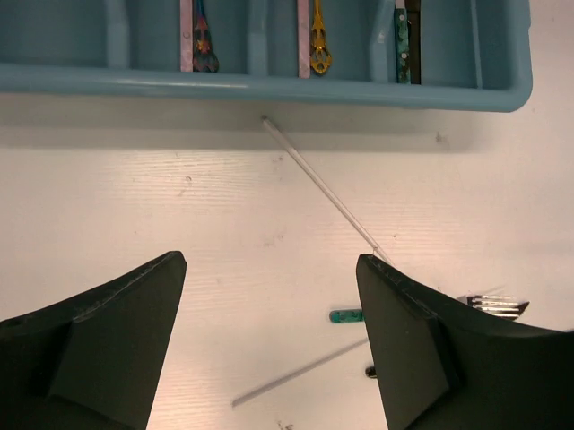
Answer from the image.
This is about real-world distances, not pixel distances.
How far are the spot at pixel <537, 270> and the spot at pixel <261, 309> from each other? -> 33.7 cm.
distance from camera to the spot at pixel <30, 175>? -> 32.5 cm.
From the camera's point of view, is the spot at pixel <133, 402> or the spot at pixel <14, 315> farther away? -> The spot at pixel <14, 315>.
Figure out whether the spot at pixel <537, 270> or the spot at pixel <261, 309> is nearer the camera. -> The spot at pixel <261, 309>.
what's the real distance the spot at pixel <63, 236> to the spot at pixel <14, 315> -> 8.1 cm.
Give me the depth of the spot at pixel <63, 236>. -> 32.6 cm.
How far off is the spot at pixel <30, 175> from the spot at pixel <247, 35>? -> 24.1 cm.
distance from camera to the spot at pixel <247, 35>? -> 31.9 cm.
